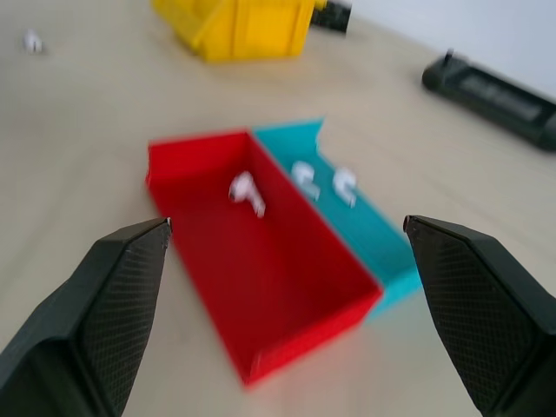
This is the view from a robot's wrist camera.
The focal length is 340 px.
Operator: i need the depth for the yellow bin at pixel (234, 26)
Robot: 40.3cm
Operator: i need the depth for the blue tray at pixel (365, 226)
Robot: 27.0cm
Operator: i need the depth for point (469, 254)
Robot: 7.2cm
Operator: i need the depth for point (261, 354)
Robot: 15.6cm
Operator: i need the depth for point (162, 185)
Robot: 26.1cm
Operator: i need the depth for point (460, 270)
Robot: 7.5cm
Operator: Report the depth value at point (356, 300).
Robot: 19.1cm
